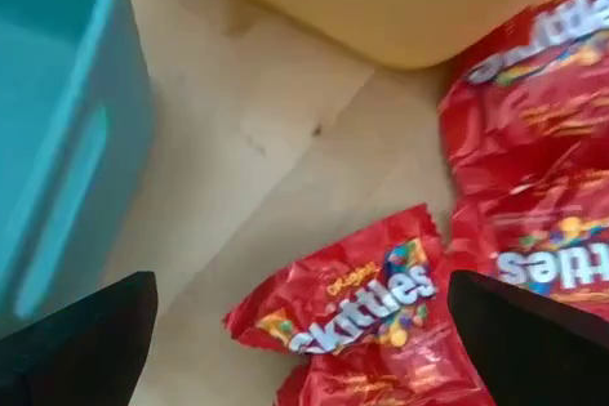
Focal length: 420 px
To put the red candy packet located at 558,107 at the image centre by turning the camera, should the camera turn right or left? right
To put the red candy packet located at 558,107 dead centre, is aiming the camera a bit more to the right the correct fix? yes
